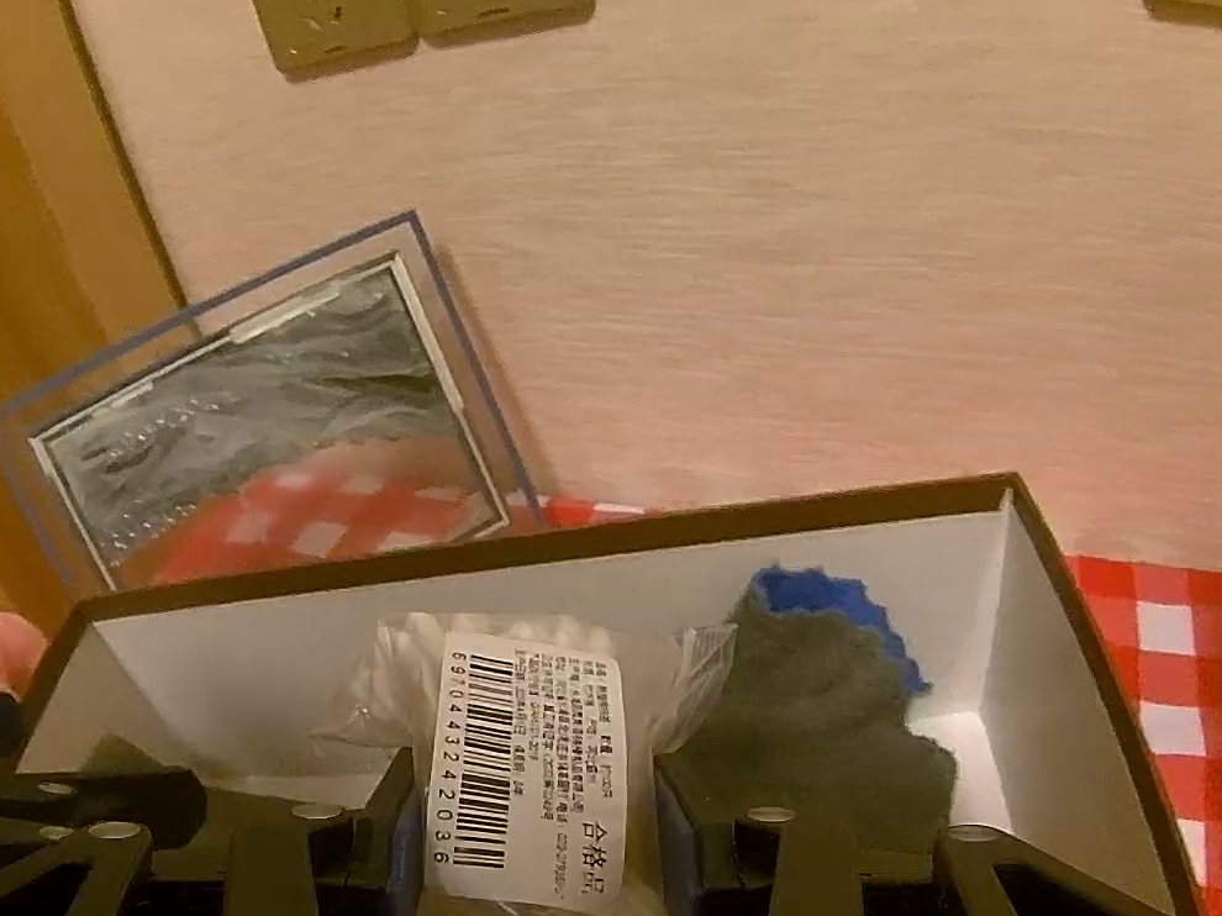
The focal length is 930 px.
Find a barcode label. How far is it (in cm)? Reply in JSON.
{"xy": [526, 788], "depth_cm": 12.2}
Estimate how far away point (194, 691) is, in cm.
35.3
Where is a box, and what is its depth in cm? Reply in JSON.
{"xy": [217, 677], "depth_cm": 34.5}
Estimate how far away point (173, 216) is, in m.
0.497
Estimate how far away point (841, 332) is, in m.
0.377
